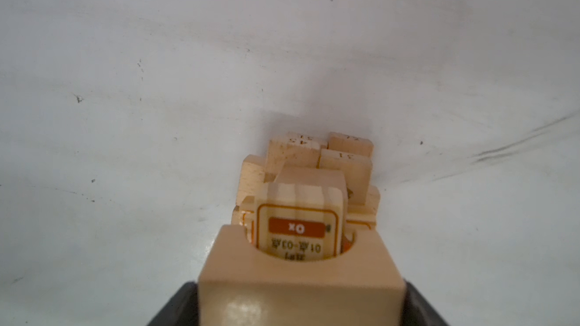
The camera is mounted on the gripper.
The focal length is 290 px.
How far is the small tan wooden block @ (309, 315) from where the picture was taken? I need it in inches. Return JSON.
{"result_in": 3.3}
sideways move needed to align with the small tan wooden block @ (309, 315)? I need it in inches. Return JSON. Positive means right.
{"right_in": 0.2}
